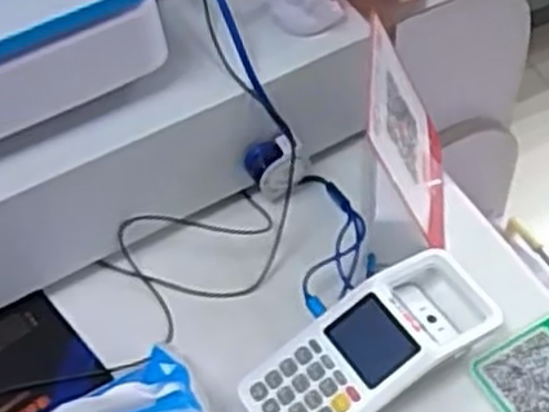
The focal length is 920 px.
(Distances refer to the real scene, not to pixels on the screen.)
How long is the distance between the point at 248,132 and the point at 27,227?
0.16 meters

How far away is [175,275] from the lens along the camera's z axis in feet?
2.20

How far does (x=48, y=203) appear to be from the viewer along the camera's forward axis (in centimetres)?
59.9

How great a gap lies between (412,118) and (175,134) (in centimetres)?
16.9

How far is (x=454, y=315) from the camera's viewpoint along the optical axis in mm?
649

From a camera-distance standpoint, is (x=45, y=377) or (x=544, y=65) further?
(x=544, y=65)

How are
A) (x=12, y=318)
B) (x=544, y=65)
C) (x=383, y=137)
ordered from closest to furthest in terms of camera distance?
(x=383, y=137) → (x=12, y=318) → (x=544, y=65)

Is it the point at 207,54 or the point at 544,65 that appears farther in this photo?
the point at 544,65

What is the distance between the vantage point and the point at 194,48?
25.03 inches

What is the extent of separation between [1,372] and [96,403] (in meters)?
0.13

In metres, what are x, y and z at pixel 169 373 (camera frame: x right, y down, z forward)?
(-0.063, 0.102, 0.565)

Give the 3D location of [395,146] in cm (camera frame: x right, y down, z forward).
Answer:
(8.0, -3.9, 60.8)

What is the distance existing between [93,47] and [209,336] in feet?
0.69

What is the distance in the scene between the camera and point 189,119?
610mm

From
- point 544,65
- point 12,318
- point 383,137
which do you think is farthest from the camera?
point 544,65

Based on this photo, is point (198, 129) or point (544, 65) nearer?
point (198, 129)

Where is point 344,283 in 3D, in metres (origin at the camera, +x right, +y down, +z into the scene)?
(0.049, 0.054, 0.646)

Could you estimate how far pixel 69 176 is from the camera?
0.59 meters

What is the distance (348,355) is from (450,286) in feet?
0.34

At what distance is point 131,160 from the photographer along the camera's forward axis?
2.010 feet

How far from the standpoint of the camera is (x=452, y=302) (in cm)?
65.0

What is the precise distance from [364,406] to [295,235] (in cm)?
15.4

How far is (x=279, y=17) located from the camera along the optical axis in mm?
640
